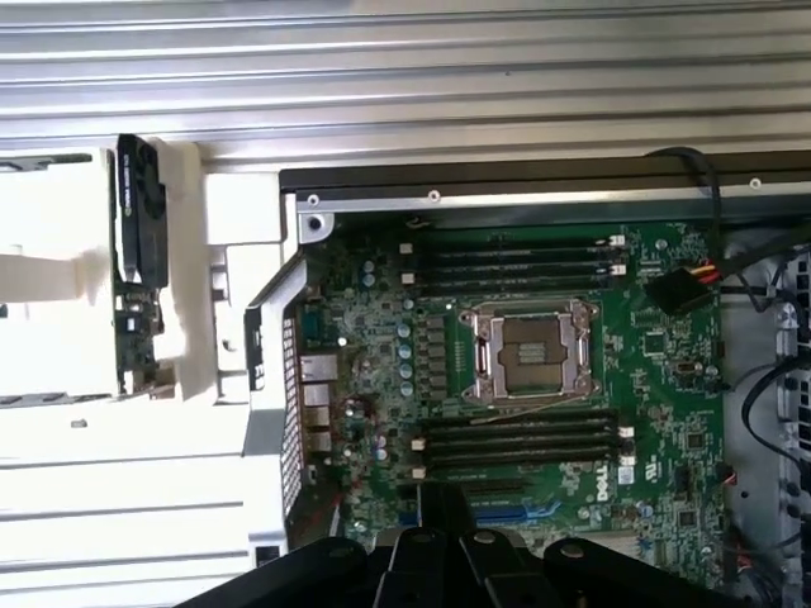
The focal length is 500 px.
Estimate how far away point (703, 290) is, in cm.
22.6
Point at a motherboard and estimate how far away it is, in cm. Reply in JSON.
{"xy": [502, 361], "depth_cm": 36.2}
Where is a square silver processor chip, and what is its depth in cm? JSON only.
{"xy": [530, 345], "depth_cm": 36.3}
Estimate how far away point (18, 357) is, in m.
0.365
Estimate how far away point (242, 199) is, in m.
0.205
